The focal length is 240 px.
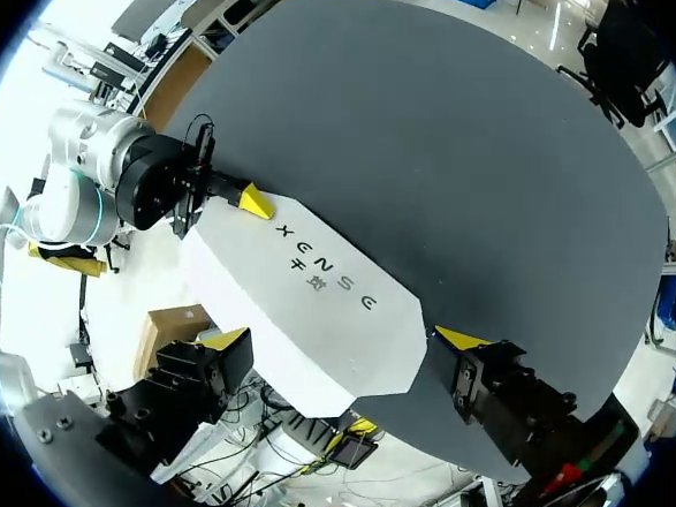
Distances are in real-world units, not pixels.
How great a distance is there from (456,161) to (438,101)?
0.338ft

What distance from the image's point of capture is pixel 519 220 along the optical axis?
24.8 cm

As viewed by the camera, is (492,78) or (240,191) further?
(492,78)

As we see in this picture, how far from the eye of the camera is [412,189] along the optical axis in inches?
11.45

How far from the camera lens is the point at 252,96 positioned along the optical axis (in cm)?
37.7

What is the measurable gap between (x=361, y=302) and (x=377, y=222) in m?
0.133

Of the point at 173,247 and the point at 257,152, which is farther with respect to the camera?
the point at 173,247

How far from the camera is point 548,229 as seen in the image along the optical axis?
23.4 centimetres

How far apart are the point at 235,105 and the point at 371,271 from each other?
420mm

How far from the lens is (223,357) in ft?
0.242

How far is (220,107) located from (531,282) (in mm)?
628

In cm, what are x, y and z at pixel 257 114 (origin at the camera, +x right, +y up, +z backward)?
(-14.7, 24.8, -36.9)

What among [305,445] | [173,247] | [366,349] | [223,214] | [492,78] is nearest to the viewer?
[366,349]

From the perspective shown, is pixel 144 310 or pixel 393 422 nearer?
pixel 393 422

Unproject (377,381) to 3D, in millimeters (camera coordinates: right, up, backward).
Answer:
(26, -88, -148)

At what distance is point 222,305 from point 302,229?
0.371 ft

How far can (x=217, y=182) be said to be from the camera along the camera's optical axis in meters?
0.218

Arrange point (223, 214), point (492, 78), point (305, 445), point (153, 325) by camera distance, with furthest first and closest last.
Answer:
1. point (153, 325)
2. point (305, 445)
3. point (492, 78)
4. point (223, 214)

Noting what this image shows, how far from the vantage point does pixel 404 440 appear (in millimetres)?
271

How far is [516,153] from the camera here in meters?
0.250

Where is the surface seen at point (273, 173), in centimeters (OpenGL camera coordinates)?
(-9.9, 12.2, -34.8)

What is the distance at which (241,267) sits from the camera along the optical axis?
0.552ft

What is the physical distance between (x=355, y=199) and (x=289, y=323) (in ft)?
0.667
